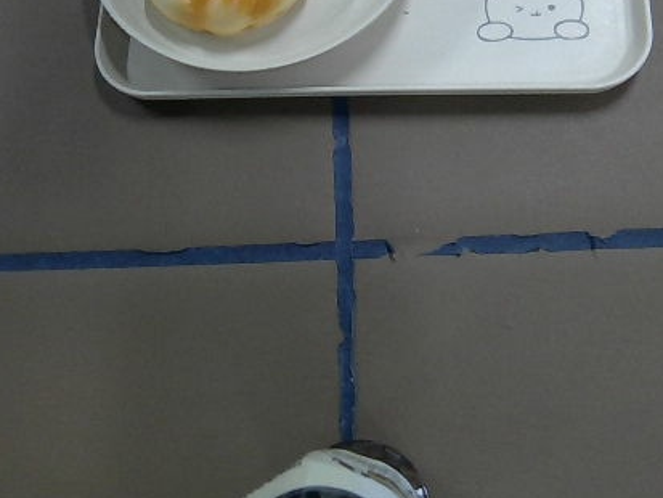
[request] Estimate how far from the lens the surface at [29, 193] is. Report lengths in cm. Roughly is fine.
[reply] 42
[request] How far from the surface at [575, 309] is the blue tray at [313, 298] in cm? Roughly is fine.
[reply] not in the image
